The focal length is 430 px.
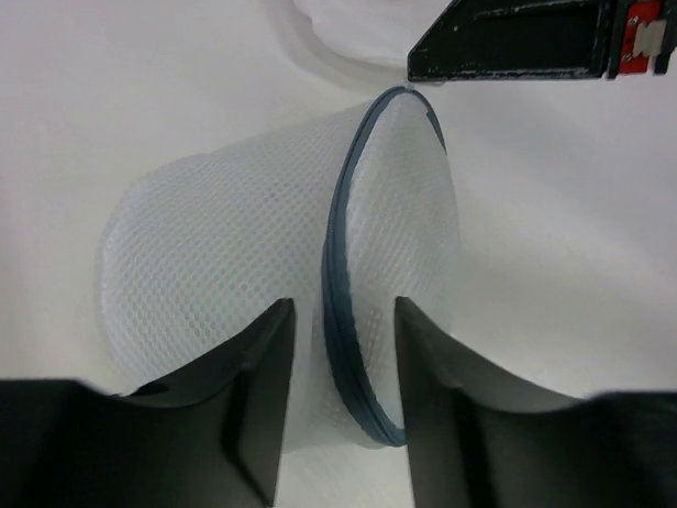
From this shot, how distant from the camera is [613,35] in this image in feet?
0.430

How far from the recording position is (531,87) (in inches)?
15.44

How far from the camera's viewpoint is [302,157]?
0.177m

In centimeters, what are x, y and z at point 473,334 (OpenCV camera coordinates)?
(9.9, 5.9, 31.4)

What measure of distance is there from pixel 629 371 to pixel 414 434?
0.940ft

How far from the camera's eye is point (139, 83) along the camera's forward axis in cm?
38.6

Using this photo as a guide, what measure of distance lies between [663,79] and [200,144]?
0.429 meters

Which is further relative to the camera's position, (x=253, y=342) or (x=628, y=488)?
(x=253, y=342)

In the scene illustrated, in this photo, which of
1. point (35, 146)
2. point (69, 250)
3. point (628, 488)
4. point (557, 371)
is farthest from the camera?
point (35, 146)

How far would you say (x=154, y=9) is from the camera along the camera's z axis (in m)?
0.418

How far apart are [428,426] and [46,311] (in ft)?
1.073

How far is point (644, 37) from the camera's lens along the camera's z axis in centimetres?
12.6

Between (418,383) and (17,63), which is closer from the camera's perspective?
(418,383)

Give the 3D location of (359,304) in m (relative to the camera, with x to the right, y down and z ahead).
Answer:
(0.007, 0.017, 0.142)

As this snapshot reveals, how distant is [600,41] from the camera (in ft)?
0.456

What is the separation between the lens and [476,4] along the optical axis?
167 millimetres

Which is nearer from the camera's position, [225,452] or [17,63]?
[225,452]

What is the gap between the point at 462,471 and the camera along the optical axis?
0.061 metres

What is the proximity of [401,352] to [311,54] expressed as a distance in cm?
35.8

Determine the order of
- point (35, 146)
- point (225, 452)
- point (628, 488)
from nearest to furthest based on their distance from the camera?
1. point (628, 488)
2. point (225, 452)
3. point (35, 146)

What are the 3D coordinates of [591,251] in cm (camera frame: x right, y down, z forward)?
(20.1, -0.2, 33.8)

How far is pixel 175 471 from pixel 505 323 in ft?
0.986
